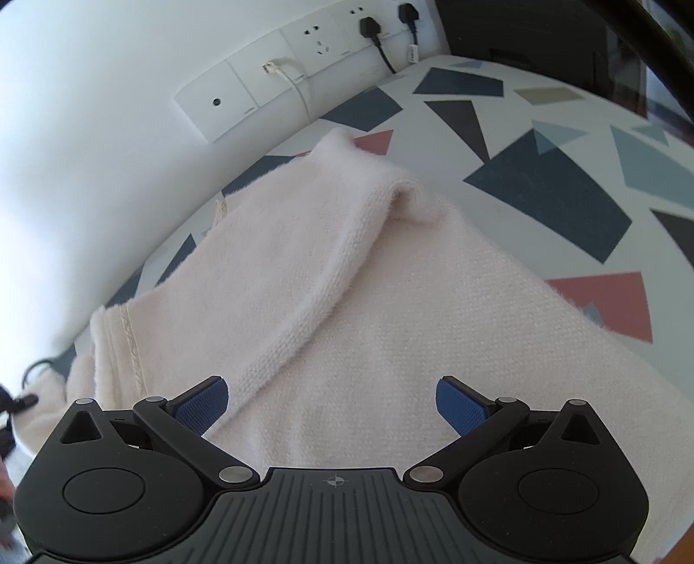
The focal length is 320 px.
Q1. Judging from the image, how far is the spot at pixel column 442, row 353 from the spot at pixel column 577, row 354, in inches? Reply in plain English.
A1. Just about 3.3 inches.

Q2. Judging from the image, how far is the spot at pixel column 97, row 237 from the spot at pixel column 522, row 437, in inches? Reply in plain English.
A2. Just about 20.3 inches.

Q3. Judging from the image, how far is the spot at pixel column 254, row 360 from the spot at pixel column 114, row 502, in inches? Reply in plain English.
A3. Just about 7.1 inches.

